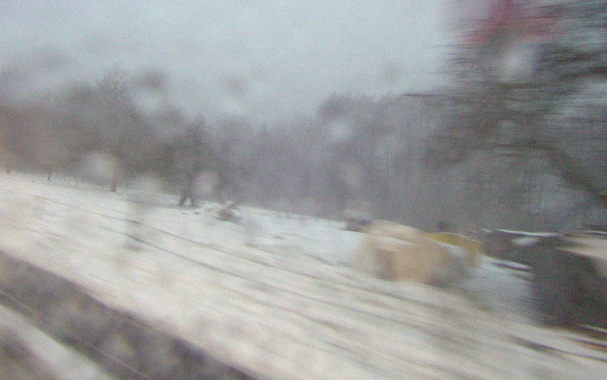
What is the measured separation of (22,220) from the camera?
658cm

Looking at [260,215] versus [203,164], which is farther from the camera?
[260,215]

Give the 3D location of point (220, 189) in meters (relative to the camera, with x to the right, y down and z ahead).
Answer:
(-5.01, -0.01, 23.77)

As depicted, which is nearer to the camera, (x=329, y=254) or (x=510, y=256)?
(x=329, y=254)

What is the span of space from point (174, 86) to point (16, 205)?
956 cm

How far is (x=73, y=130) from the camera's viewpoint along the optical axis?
26.1m

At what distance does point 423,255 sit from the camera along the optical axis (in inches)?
340

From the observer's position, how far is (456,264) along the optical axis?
383 inches

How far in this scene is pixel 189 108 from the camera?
3.88 feet

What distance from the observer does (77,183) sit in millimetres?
31743

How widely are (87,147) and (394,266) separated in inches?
940

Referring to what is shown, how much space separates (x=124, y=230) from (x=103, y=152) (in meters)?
25.8

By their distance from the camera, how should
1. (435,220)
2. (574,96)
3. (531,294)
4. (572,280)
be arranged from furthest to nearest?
(531,294) > (435,220) > (572,280) > (574,96)

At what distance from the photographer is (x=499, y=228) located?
7.31 ft

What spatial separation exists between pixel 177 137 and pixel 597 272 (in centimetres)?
2053

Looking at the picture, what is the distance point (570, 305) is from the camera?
19.4 feet

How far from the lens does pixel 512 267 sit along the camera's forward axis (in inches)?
685

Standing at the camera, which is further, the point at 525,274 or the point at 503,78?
the point at 525,274

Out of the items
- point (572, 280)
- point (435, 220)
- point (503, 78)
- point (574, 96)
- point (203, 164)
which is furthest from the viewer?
point (203, 164)

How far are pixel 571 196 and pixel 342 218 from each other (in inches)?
712

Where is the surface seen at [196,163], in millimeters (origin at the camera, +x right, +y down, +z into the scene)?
(-6483, -1559, 23609)

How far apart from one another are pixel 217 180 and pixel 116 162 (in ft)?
28.1

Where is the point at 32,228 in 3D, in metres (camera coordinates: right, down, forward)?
(-4.27, 0.59, 6.13)
